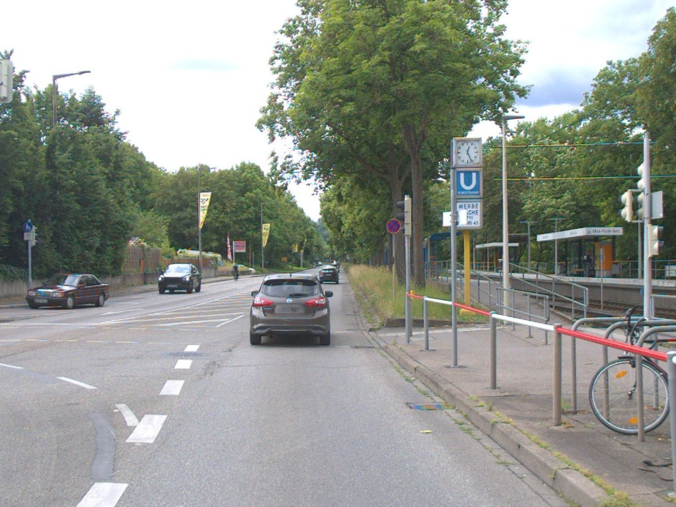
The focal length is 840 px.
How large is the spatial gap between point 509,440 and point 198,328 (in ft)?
53.5

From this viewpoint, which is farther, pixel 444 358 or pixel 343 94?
pixel 343 94

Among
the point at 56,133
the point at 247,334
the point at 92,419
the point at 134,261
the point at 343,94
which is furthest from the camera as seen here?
the point at 134,261

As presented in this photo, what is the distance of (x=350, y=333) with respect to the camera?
21980 mm

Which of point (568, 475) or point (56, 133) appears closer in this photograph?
point (568, 475)

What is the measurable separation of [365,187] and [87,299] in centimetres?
1811

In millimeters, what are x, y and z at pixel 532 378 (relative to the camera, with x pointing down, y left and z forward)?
(1621, -2634, 11459)

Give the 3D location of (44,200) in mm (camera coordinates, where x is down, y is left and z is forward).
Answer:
(-2372, 13685, 38833)

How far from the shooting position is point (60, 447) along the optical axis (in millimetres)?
7445

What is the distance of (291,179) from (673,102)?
671 inches

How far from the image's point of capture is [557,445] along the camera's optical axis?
707 centimetres

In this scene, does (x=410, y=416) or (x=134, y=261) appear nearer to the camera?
(x=410, y=416)

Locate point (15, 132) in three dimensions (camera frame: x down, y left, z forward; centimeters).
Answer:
(-475, 1329, 3426)

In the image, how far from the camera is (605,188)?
51.2 meters

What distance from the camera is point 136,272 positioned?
202ft

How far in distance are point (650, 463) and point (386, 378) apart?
22.4 feet

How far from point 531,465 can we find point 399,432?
1.84 meters

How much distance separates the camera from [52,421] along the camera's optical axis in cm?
863

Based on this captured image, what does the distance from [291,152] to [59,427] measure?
2857cm

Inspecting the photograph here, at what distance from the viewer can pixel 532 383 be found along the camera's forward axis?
35.9 ft

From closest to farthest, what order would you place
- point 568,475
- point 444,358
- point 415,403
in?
1. point 568,475
2. point 415,403
3. point 444,358

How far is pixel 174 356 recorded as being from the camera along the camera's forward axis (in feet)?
52.0

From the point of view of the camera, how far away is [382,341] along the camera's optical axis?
19.4m
